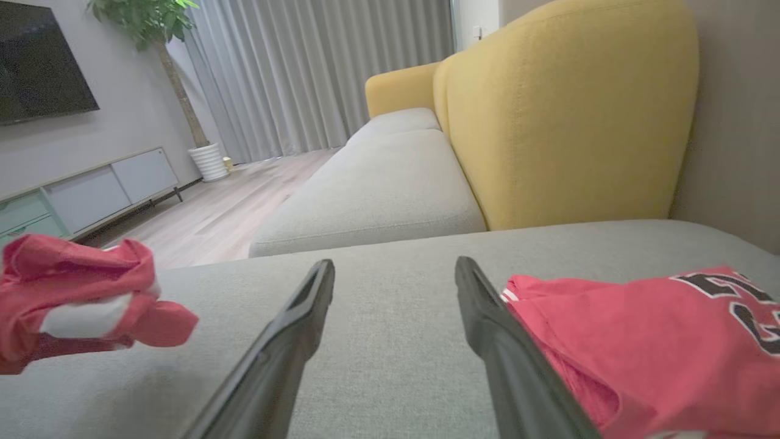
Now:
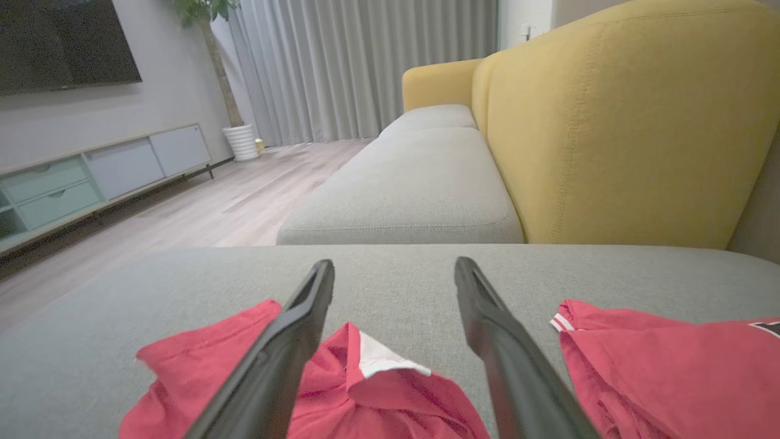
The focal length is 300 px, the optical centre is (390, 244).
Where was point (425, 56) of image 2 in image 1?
[385, 63]
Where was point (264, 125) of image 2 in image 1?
[231, 143]
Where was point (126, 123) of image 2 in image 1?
[85, 153]
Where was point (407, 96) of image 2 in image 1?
[372, 103]
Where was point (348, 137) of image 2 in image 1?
[318, 148]
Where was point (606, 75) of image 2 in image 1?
[537, 70]
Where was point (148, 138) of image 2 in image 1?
[111, 165]
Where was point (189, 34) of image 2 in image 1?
[145, 57]
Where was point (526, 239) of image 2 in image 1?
[488, 227]
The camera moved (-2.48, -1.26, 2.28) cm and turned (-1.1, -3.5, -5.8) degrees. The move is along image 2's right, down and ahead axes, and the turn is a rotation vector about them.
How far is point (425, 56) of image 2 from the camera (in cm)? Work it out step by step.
In image 1: (385, 63)
Lens distortion: small
With the camera's turn undone = (385, 63) rotated by (1.1, 3.5, 5.8) degrees = (422, 56)
Disparity in x = 422 - 425 = -3 px, too small to triangulate
Estimated depth ≈ 330.0 cm
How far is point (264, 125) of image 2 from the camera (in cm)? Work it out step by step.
In image 1: (231, 143)
Lens distortion: small
With the camera's turn undone = (231, 143) rotated by (1.1, 3.5, 5.8) degrees = (264, 125)
Disparity in x = 264 - 264 = 0 px, too small to triangulate
Estimated depth ≈ 402.8 cm
